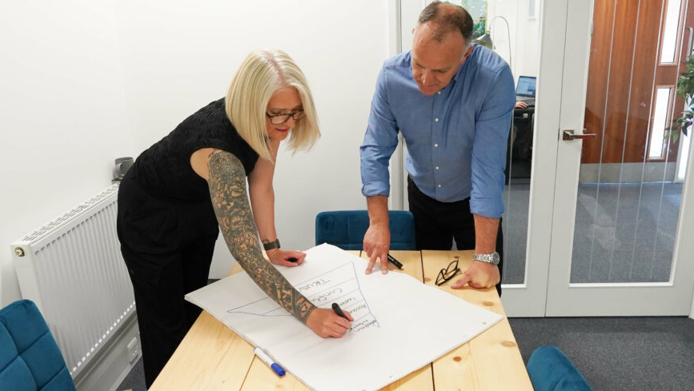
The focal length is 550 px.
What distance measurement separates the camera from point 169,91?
3.01 metres

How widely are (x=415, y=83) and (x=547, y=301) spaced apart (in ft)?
5.44

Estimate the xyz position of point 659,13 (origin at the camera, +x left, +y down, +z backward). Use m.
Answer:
(-1.44, -0.84, -2.52)

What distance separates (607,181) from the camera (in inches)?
108

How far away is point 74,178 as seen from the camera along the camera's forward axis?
7.95ft

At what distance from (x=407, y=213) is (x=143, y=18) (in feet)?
5.87

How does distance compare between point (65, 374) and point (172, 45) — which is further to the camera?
point (172, 45)

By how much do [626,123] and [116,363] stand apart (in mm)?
2681

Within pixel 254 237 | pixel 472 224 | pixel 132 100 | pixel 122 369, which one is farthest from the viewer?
pixel 132 100

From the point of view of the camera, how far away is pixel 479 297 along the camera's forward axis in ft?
5.10

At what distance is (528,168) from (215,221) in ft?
5.40

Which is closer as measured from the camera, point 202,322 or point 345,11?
point 202,322

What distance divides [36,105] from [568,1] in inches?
90.8

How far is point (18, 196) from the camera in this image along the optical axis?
2045 millimetres

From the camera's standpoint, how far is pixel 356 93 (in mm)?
2918

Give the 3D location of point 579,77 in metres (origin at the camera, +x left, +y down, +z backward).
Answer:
(-1.10, -0.56, -2.60)

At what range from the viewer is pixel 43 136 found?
221 centimetres

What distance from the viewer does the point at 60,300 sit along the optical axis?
6.88ft

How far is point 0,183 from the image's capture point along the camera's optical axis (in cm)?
195

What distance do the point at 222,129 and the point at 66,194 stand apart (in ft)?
4.09

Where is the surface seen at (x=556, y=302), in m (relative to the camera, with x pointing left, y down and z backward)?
(-1.13, 0.58, -2.93)

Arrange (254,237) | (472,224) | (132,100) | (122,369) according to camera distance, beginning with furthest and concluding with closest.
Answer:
1. (132,100)
2. (122,369)
3. (472,224)
4. (254,237)

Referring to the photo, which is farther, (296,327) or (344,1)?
(344,1)
